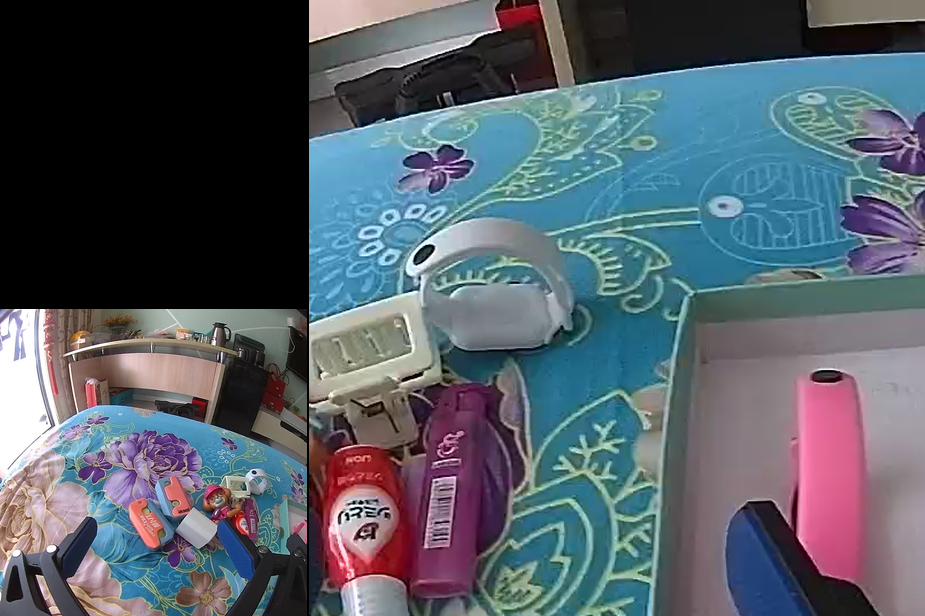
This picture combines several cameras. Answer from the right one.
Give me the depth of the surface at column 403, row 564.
7.6 in
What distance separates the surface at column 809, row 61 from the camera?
15.6 in
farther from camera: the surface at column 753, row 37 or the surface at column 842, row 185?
The surface at column 753, row 37
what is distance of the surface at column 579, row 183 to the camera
13.1 in
